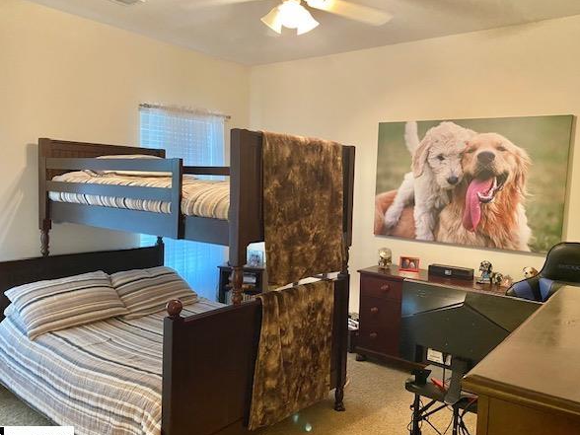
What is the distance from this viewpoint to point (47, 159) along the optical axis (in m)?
3.24

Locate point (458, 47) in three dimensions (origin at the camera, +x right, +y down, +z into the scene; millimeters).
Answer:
(1269, -1279, 3573)

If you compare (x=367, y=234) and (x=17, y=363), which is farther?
(x=367, y=234)

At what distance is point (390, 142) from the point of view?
12.9 ft

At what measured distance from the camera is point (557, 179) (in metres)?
3.20

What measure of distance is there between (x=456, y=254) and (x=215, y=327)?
7.26 ft

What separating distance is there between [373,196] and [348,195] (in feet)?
4.21

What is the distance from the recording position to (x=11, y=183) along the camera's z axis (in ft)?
10.6

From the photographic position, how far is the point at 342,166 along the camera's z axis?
281 cm

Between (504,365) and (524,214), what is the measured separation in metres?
2.84

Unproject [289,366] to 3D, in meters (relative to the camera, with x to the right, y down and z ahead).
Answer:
(0.00, 0.81, 2.58)

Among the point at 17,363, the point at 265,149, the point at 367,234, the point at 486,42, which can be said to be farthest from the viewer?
the point at 367,234

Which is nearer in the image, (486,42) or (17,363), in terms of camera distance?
(17,363)

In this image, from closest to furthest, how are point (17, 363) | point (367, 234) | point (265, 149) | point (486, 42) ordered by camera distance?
point (265, 149), point (17, 363), point (486, 42), point (367, 234)

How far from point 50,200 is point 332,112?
7.94 feet

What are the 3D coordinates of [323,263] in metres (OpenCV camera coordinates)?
(0.18, 0.26, 2.65)

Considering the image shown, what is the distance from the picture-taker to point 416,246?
3871 mm

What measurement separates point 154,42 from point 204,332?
9.01 ft

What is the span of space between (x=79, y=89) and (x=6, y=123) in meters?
0.58

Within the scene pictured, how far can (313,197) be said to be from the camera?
2532mm

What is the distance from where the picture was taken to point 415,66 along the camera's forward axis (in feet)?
12.5

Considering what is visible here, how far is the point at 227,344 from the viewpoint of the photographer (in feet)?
7.43
